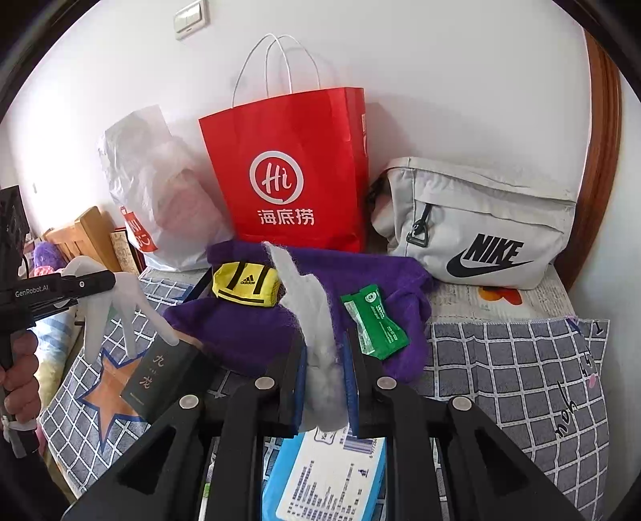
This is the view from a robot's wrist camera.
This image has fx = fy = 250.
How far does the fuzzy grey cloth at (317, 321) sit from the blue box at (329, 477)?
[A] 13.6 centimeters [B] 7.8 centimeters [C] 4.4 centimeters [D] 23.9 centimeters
[A]

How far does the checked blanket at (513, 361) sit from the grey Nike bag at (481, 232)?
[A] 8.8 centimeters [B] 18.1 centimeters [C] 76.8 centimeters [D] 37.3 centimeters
[B]

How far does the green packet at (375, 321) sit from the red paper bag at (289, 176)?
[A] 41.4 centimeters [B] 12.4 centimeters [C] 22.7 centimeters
[C]

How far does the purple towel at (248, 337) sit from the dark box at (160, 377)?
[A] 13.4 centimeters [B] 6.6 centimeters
[A]

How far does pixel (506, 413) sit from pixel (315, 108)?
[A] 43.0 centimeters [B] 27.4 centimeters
[A]

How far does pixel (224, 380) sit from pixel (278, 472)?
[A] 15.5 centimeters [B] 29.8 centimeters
[A]

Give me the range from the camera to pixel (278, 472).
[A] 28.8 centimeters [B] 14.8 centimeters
[B]

